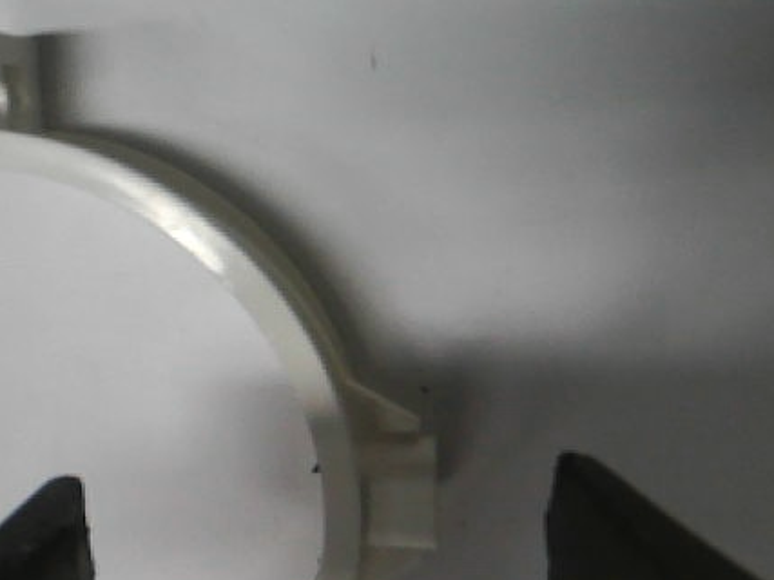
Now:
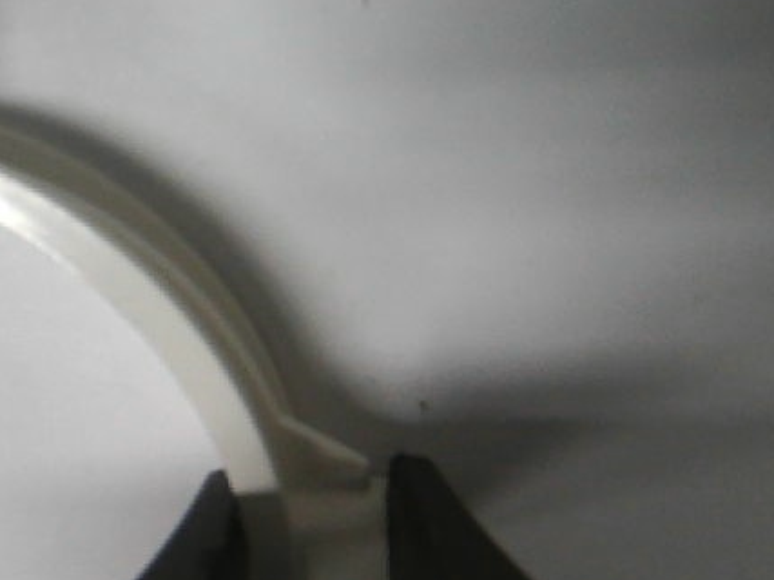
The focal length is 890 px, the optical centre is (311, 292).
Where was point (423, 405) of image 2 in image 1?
[445, 369]
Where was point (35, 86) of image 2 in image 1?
[138, 114]
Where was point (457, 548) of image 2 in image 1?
on the gripper
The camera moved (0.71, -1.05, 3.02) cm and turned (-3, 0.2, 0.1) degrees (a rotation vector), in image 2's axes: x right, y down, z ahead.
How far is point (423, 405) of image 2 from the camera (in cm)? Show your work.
In image 1: (445, 369)
Lens distortion: small
With the camera's turn undone = (445, 369) rotated by (3, -0.2, -0.1) degrees = (442, 322)
Shift in y = 322 - 405 = -83 px
Pixels from centre = 322 - 292 = 30 px
Depth = (focal length * move down - pixels from centre * move ahead) / shift = (890 * (-1.05) - 30 * 3.02) / (-83) = (-934.5 - 90.6) / (-83) = -1025.1 / (-83) = 12.4 cm
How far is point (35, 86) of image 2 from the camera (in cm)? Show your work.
In image 1: (138, 114)
Lens distortion: small
With the camera's turn undone = (138, 114) rotated by (3, -0.2, -0.1) degrees = (132, 65)
Shift in x = 132 - 35 = 97 px
Pixels from centre = 132 - 311 = -179 px
Depth = (focal length * move right - pixels from centre * move ahead) / shift = (890 * 0.71 - (-179) * 3.02) / 97 = (631.9 - (-540.58)) / 97 = 1172.48 / 97 = 12.1 cm
